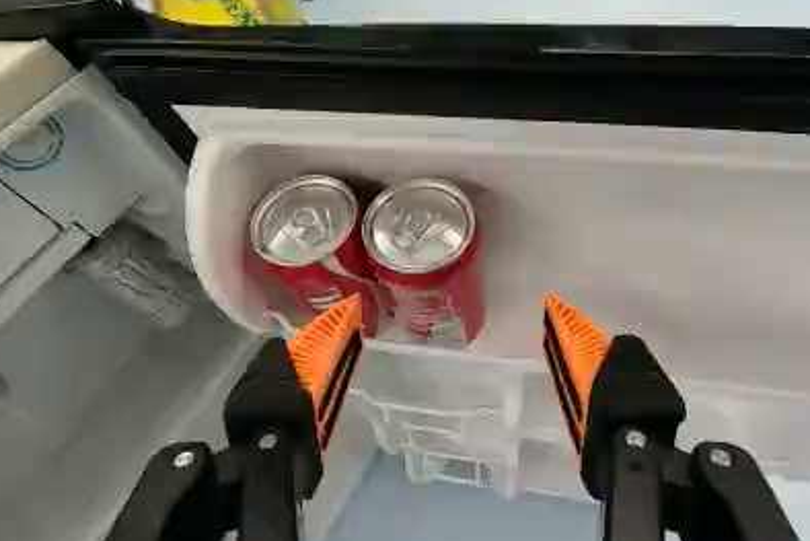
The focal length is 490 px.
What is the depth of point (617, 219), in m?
0.244
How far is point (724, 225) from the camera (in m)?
0.234
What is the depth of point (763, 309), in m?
0.271
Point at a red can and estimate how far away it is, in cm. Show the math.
Position in the image: (420, 227)
Edges: (375, 268), (475, 260)
Size in pixels = √((475 − 375)² + (268 − 260)²) = 100 px
Actual size ≈ 4.7 cm
Depth = focal length × actual size / size in pixels = 490 × 4.7 / 100 = 23.0 cm
